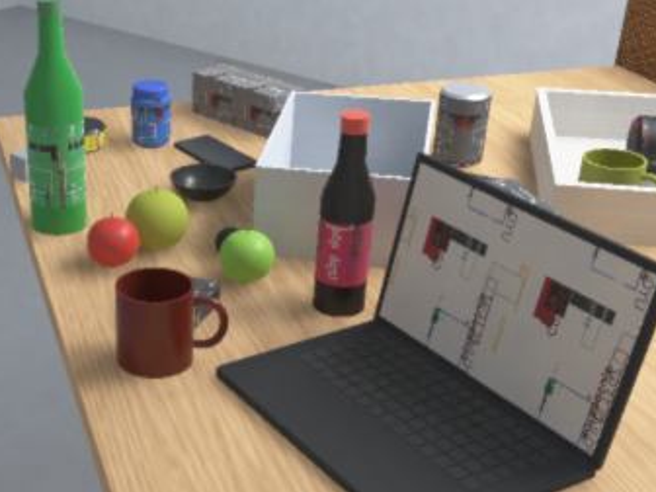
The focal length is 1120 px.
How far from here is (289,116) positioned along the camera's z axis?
5.372 feet

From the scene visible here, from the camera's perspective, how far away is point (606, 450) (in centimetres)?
105.9

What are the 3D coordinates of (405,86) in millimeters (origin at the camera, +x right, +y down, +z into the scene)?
(132, -283, 2101)

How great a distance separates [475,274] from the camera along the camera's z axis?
116.9 cm

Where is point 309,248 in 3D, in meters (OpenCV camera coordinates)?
(-0.024, 0.004, 1.432)

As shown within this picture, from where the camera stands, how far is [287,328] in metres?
1.277

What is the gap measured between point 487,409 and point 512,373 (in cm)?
4.2

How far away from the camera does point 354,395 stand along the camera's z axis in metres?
1.139

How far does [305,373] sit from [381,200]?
0.994ft

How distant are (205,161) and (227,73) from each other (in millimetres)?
249

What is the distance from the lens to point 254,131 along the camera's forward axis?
6.046 ft

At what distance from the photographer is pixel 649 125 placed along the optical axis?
5.580 ft

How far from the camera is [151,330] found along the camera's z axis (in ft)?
3.725

